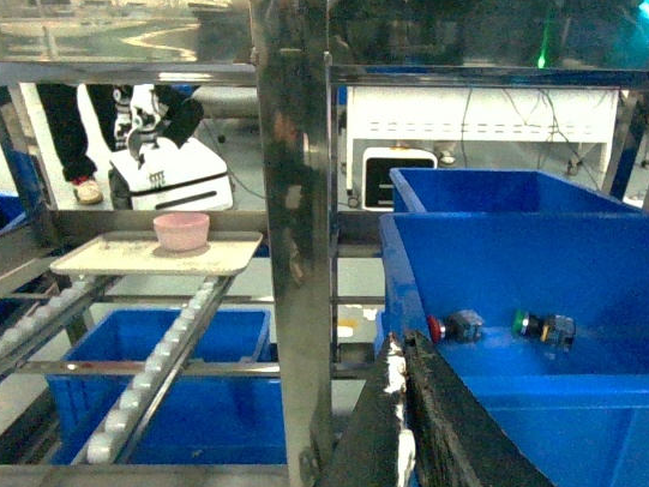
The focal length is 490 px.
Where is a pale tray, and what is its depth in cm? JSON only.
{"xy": [97, 260], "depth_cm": 94.5}
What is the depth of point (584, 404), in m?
0.305
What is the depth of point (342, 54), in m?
0.242
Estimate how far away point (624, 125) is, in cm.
101.9
